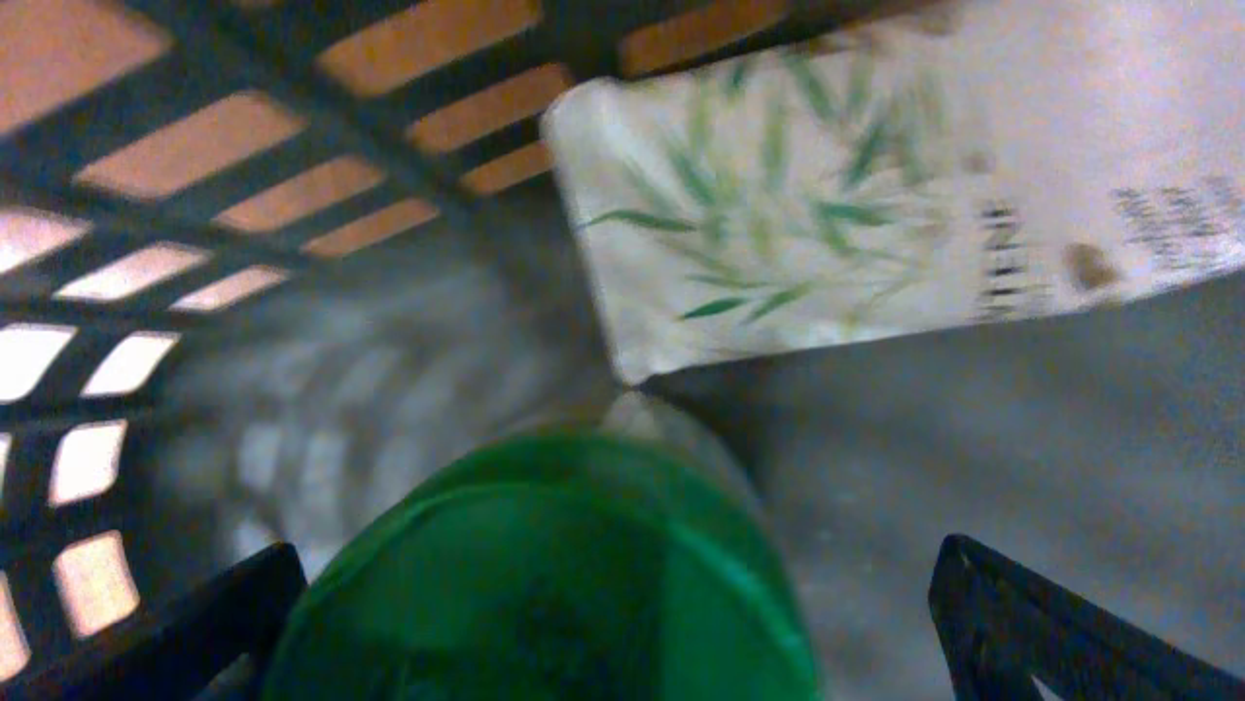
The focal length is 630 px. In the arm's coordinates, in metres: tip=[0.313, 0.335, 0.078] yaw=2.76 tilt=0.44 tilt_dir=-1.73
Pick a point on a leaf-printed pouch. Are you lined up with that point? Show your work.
Leaf-printed pouch: pixel (810, 205)
Spot straight below the gripper: (617, 574)
Gap right in the image: about 0.028 m
Gap up in the image: about 0.056 m
Image right, in the arm's axes = (cos(yaw), sin(yaw)) = (cos(2.76), sin(2.76)) = (-0.928, 0.372)
Image up, in the arm's axes = (-sin(yaw), cos(yaw)) = (-0.372, -0.928)
Move = gap right * image right + gap up * image up = 0.028 * (-0.928, 0.372) + 0.056 * (-0.372, -0.928) = (-0.047, -0.042) m
Goal = tip + move = (0.313, 0.335) + (-0.047, -0.042) = (0.266, 0.293) m
Length of the move = sqrt((-0.047)^2 + (-0.042)^2) = 0.063 m
Lined up (within 0.02 m)? 0.063 >= 0.02, so no
